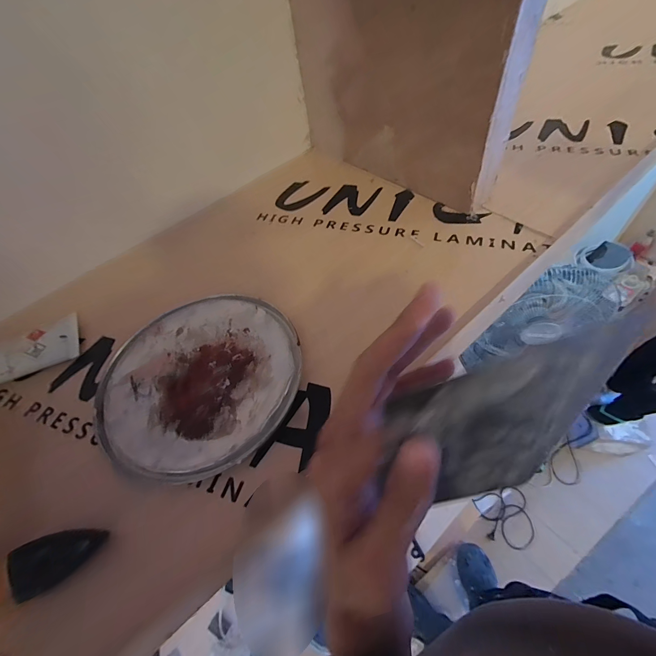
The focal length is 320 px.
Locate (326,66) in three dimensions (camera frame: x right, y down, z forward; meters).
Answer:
(-0.002, -0.277, 0.340)

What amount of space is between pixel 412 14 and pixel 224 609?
1454 mm

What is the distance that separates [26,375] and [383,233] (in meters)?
0.333

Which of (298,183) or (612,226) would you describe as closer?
(298,183)

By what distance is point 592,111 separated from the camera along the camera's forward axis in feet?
1.333

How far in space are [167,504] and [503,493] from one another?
2.183 metres

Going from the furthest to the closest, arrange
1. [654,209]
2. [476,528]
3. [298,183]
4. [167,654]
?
1. [476,528]
2. [654,209]
3. [167,654]
4. [298,183]

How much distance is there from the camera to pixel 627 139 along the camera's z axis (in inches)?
14.31

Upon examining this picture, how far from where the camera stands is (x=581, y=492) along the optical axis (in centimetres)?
181.8

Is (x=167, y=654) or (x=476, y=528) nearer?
(x=167, y=654)

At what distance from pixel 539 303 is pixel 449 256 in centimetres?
92.4

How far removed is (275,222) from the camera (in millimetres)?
356

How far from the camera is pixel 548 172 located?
13.63 inches

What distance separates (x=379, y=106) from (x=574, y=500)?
2.323m

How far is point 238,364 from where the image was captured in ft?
0.823

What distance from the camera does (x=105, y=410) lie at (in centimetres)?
23.3

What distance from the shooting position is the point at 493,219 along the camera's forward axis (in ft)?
1.025

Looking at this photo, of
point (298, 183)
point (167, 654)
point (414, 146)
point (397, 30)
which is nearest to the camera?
point (397, 30)

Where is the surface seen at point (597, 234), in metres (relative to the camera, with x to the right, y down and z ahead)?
(1.308, -0.454, 1.562)

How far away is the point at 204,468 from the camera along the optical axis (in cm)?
20.5

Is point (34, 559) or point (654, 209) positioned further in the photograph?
point (654, 209)

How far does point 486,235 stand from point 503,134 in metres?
0.083

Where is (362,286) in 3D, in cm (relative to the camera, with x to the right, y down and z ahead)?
(3.0, -3.7, 28.2)
